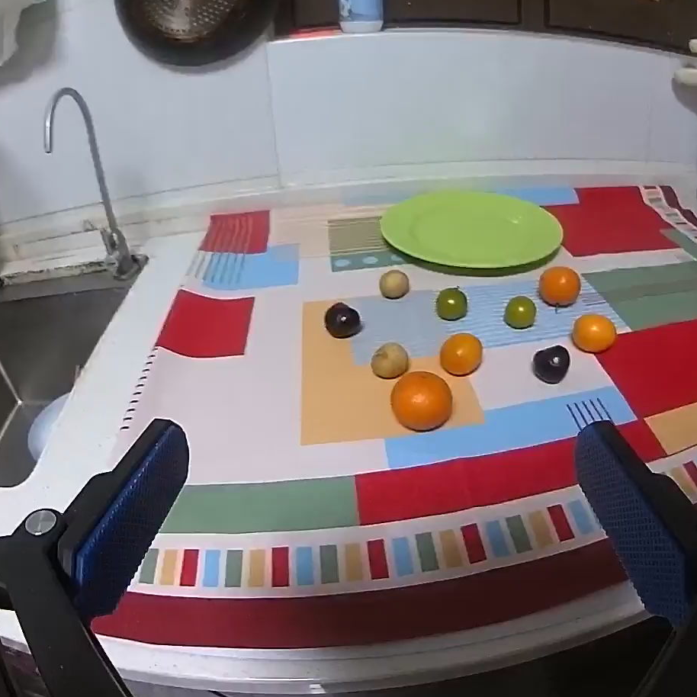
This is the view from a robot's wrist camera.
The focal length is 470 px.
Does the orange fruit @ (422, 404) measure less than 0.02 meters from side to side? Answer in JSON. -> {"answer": false}
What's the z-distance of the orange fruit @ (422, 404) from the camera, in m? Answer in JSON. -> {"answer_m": 0.295}
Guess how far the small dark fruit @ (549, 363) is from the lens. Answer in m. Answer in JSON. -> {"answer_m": 0.333}
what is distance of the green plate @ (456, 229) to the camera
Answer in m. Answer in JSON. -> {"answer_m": 0.578}
